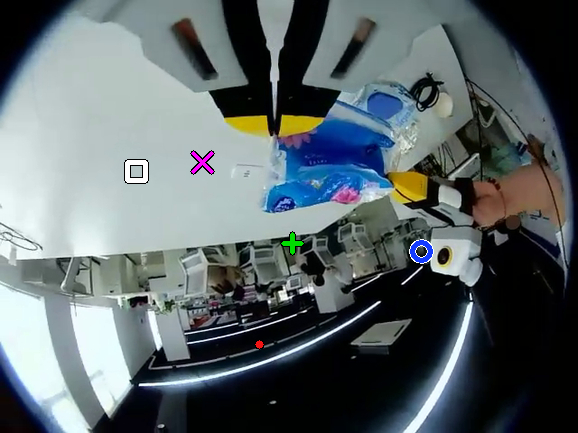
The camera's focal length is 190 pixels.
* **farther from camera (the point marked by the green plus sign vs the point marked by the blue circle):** point marked by the blue circle
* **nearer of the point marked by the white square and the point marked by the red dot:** point marked by the white square
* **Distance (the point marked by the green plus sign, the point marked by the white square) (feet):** 11
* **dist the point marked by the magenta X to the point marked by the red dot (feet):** 19
